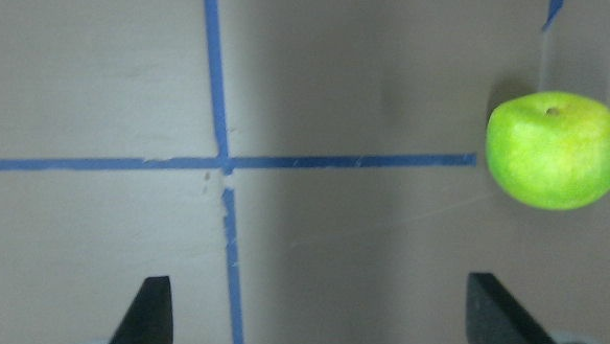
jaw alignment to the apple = Right: 156 millimeters, up: 24 millimeters.
